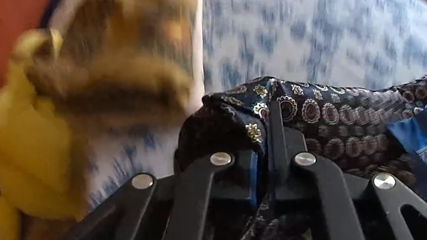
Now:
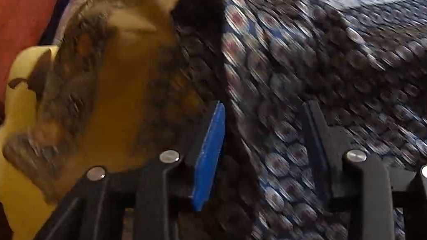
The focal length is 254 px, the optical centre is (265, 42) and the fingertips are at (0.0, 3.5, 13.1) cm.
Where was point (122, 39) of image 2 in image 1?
[125, 7]
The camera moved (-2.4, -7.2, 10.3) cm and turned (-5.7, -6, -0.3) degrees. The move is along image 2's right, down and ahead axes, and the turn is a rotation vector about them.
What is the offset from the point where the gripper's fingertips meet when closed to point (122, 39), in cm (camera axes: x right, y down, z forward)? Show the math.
In image 1: (125, 7)
Lens distortion: too large to triangulate
Depth ≈ 19.5 cm
Right of the camera ≈ -12.3 cm
Down from the camera ≈ -0.3 cm
Offset = (right, down, depth) - fingertips = (-12.3, -0.3, 19.5) - (0.0, 3.5, 13.1) = (-12.3, -3.8, 6.4) cm
Would the fingertips close on that exact spot? no
